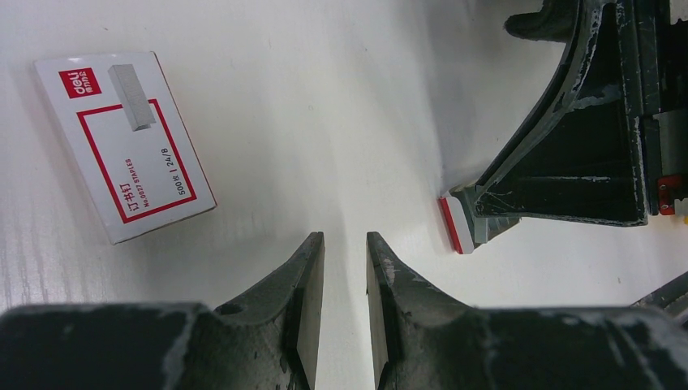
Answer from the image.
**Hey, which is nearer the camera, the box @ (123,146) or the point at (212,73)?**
The box @ (123,146).

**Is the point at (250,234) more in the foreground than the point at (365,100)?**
Yep.

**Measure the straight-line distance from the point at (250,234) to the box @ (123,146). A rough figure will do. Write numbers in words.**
Six centimetres.

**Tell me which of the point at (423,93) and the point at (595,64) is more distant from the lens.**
The point at (423,93).

